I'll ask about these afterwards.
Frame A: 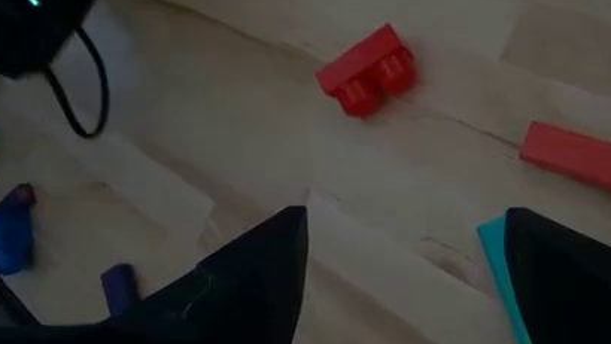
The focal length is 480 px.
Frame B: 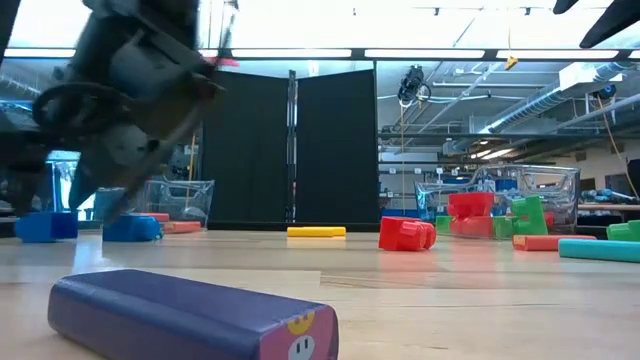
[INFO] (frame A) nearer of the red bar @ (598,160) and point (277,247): Point (277,247).
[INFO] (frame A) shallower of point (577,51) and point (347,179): Point (577,51).
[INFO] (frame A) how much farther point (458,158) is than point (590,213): 5 cm.
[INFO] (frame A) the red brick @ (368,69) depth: 32 cm.
